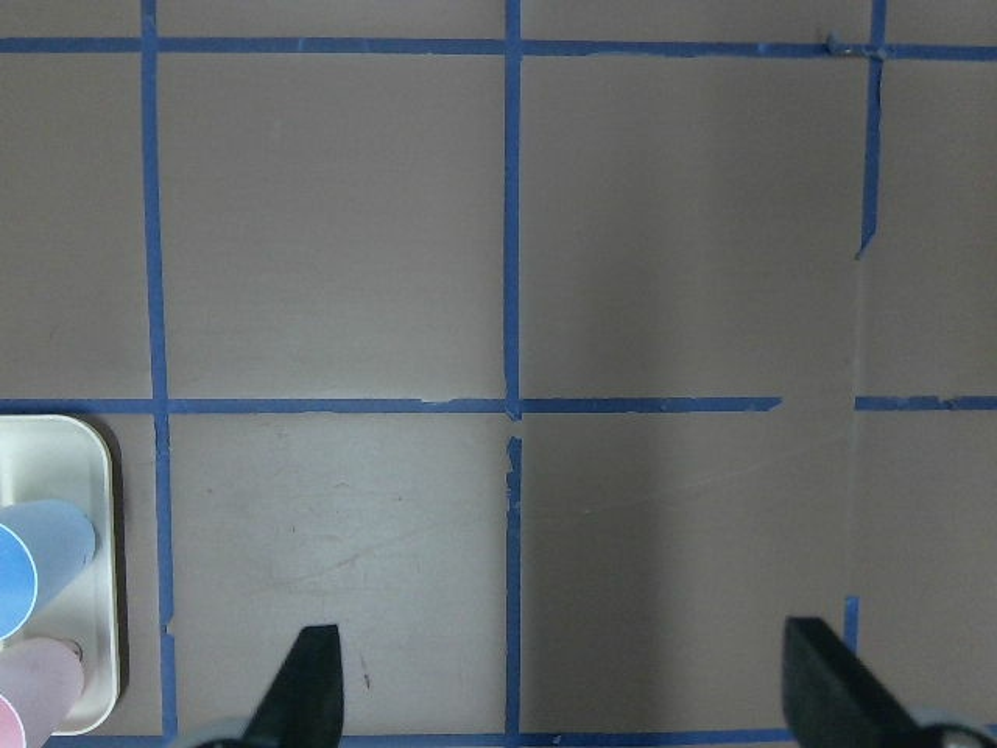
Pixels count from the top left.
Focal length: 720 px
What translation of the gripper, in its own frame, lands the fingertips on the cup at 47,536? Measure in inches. left by 11.5, down by 2.8, forward by 10.6
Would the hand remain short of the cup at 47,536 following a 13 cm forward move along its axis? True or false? True.
